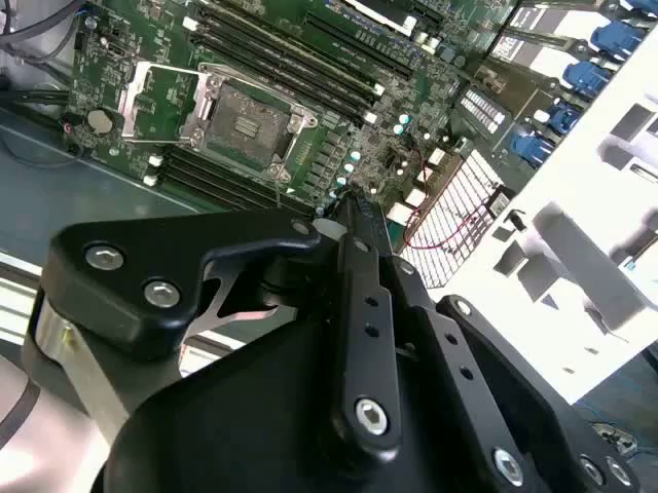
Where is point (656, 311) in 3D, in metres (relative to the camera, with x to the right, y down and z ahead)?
(0.222, 0.046, 0.272)

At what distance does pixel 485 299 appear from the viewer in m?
0.455

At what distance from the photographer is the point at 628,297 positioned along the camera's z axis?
286 millimetres

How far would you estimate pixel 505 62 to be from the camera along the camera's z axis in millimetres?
272

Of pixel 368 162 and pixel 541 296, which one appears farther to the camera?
pixel 541 296

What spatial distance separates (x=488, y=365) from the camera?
0.106 metres

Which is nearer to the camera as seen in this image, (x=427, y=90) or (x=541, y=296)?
(x=427, y=90)

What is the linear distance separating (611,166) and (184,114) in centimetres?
37.8

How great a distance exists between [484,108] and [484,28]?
0.075m

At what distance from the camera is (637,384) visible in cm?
169.8

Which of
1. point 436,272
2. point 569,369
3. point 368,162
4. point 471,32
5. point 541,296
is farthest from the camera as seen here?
point 569,369

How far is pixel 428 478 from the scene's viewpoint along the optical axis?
6.8 centimetres

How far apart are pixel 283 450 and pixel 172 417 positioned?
0.017m

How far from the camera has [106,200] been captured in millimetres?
331

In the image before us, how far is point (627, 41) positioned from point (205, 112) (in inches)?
11.00

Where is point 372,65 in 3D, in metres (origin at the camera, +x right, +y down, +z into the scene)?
(0.035, -0.137, 0.312)

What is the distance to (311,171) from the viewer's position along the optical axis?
358 millimetres

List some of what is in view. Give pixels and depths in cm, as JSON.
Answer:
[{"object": "motherboard", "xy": [339, 144], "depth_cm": 34.7}]
